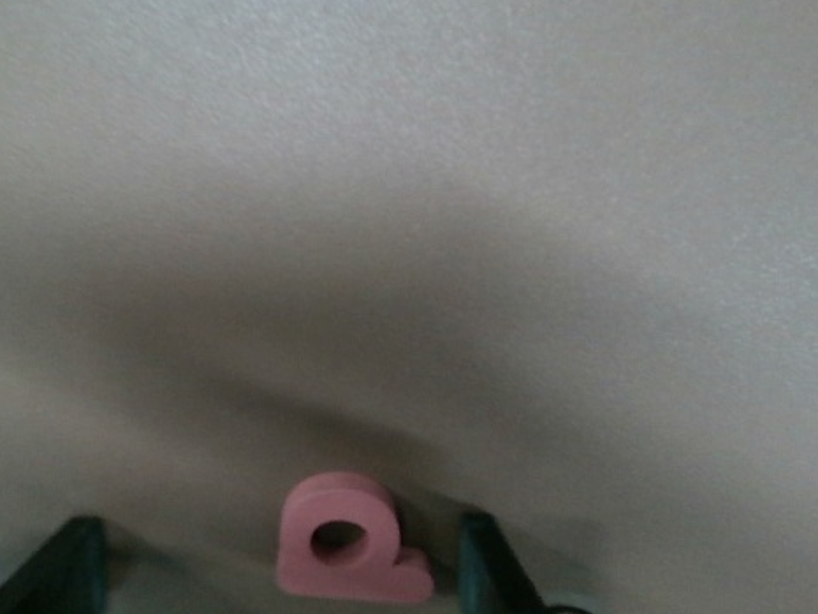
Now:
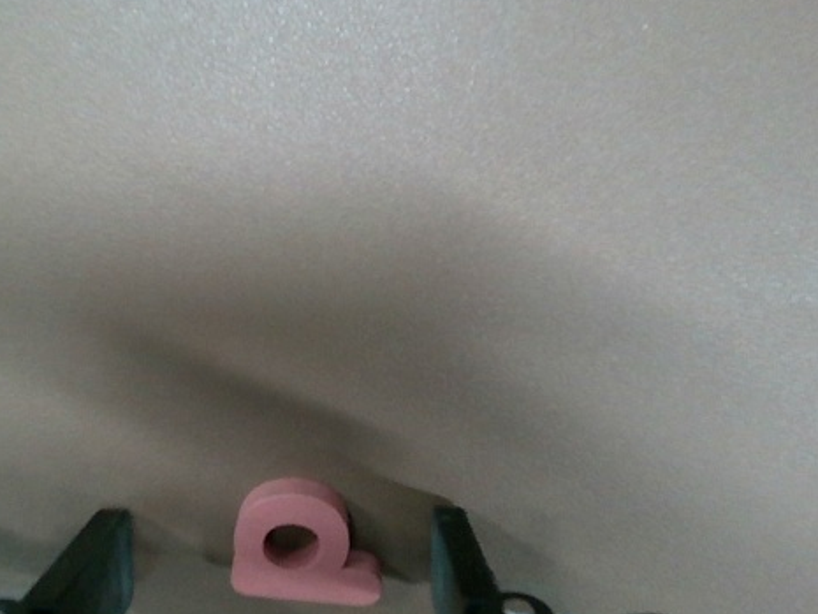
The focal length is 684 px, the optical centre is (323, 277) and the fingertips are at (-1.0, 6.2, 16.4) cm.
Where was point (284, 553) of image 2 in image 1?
[330, 550]
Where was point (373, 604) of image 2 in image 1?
[424, 603]
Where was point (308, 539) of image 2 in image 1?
[357, 536]
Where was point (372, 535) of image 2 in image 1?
[422, 532]
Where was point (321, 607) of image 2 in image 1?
[370, 606]
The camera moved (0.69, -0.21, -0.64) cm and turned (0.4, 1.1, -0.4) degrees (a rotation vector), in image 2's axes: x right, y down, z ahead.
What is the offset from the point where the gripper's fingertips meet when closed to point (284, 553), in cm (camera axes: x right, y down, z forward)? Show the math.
Match in image 1: (330, 550)
Lens distortion: small
Without the rotation = (330, 550) rotated by (-0.4, -1.1, 0.4) degrees = (315, 556)
Parallax in x = 315 - 284 = 31 px
Pixels from centre = 315 - 323 = -8 px
Depth = (focal length * move right - pixels from centre * move ahead) / parallax = (684 * 0.69 - (-8) * (-0.64)) / 31 = (471.96 - 5.12) / 31 = 466.84 / 31 = 15.1 cm
Right of the camera = (x - centre x) * depth / focal length = (284 - 323) * 15.1 / 684 = -0.9 cm
Down from the camera = (y - centre y) * depth / focal length = (553 - 277) * 15.1 / 684 = 6.1 cm
From the fingertips = (right, down, depth) - fingertips = (-0.9, 6.1, 15.1) - (-1.0, 6.2, 16.4) = (0.1, -0.1, -1.3) cm
If I closed now, would that point be between the fingertips? yes
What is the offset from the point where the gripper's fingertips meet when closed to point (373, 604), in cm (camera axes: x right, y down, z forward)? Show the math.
Match in image 1: (424, 603)
Lens distortion: small
Without the rotation = (424, 603) rotated by (-0.4, -1.1, 0.4) degrees = (409, 609)
Parallax in x = 409 - 373 = 36 px
Pixels from centre = 409 - 323 = 86 px
Depth = (focal length * move right - pixels from centre * move ahead) / parallax = (684 * 0.69 - 86 * (-0.64)) / 36 = (471.96 - (-55.04)) / 36 = 527 / 36 = 14.6 cm
Right of the camera = (x - centre x) * depth / focal length = (373 - 323) * 14.6 / 684 = 1.1 cm
Down from the camera = (y - centre y) * depth / focal length = (604 - 277) * 14.6 / 684 = 7.0 cm
From the fingertips = (right, down, depth) - fingertips = (1.1, 7.0, 14.6) - (-1.0, 6.2, 16.4) = (2.1, 0.8, -1.8) cm
If I closed now, would that point be between the fingertips? maybe
